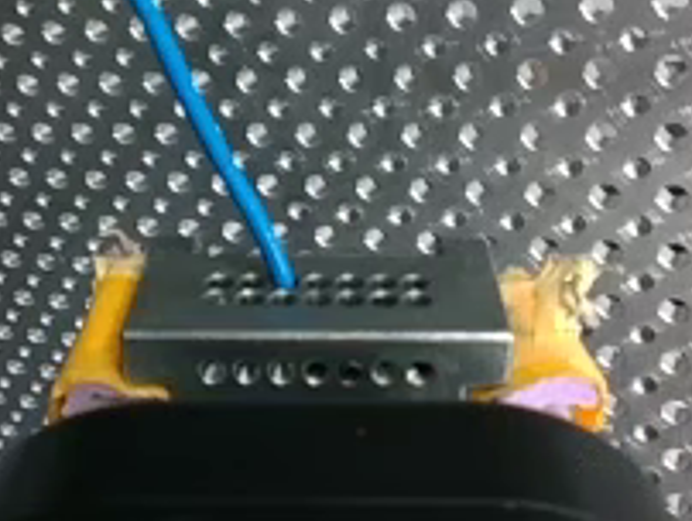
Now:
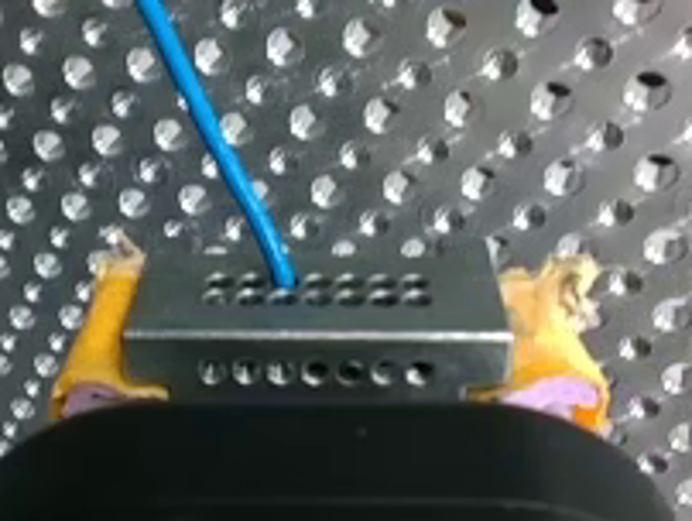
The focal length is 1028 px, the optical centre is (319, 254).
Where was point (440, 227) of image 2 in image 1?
hidden
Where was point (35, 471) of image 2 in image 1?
on the gripper
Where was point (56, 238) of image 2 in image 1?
hidden
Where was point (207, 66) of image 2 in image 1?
hidden
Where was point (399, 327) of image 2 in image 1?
moved
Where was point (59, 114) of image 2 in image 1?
hidden
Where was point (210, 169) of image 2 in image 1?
hidden
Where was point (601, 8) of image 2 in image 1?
out of view
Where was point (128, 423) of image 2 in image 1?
on the gripper
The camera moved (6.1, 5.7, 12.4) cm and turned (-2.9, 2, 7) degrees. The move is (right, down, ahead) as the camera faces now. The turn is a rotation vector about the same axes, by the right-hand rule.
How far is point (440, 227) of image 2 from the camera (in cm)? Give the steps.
In image 1: hidden, so can't triangulate
Depth by eye: about 25.8 cm
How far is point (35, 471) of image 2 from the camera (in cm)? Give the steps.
In image 1: it moves with the camera, so can't triangulate
Depth by eye: about 8.2 cm
